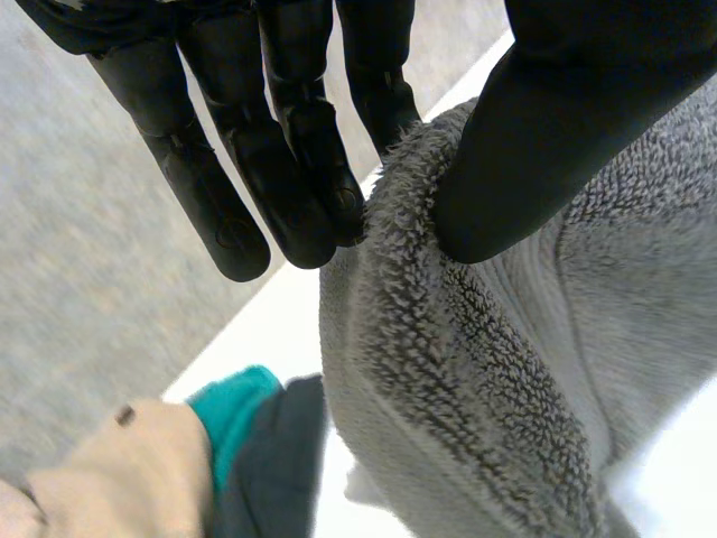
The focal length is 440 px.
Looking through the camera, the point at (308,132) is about 131 millimeters away.
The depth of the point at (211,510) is 280 millimeters.
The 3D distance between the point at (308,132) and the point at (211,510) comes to 257 millimeters.
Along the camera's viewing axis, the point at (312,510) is 287 millimeters out.
